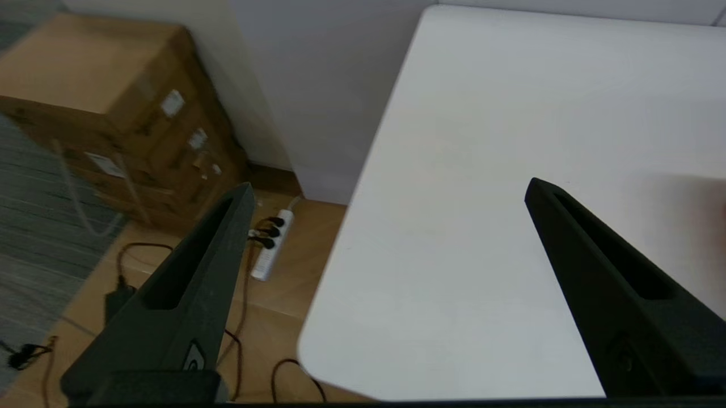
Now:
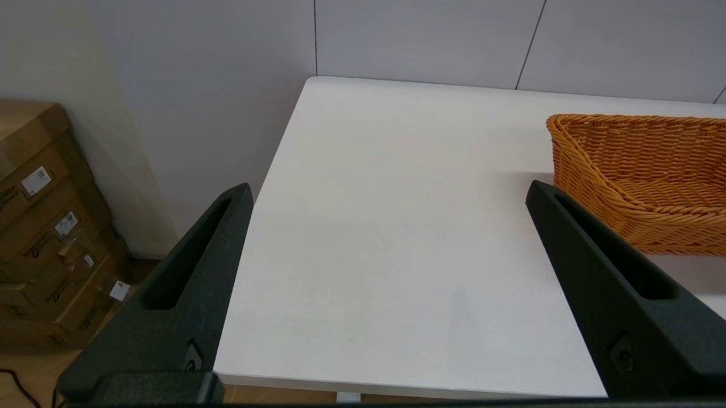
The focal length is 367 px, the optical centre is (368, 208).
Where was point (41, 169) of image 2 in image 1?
[174, 92]
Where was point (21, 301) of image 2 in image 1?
[172, 202]
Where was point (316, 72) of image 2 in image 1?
[437, 1]
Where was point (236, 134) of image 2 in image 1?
[343, 65]
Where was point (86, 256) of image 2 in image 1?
[214, 165]
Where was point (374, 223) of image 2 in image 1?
[477, 231]
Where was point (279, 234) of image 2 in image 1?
[376, 233]
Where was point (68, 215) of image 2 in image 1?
[198, 131]
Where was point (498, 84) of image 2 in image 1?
[685, 18]
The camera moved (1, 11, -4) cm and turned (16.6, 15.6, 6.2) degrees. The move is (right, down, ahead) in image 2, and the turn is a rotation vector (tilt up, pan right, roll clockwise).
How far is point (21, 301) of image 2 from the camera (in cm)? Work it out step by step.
In image 1: (172, 202)
Lens distortion: small
Corrected for the turn = (172, 202) rotated by (-16.6, -15.6, -6.2) degrees = (8, 357)
Shift in y = 357 - 301 = 56 px
Pixels from centre = 357 - 208 = 149 px
Depth = (focal length * move down - pixels from centre * move ahead) / shift = (367 * 11 - 149 * (-4)) / 56 = (4037 - (-596)) / 56 = 4633 / 56 = 82.7 cm
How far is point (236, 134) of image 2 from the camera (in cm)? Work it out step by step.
In image 1: (343, 65)
Lens distortion: small
Corrected for the turn = (343, 65) rotated by (-16.6, -15.6, -6.2) degrees = (233, 182)
Shift in y = 182 - 134 = 48 px
Pixels from centre = 182 - 208 = -26 px
Depth = (focal length * move down - pixels from centre * move ahead) / shift = (367 * 11 - (-26) * (-4)) / 48 = (4037 - 104) / 48 = 3933 / 48 = 81.9 cm
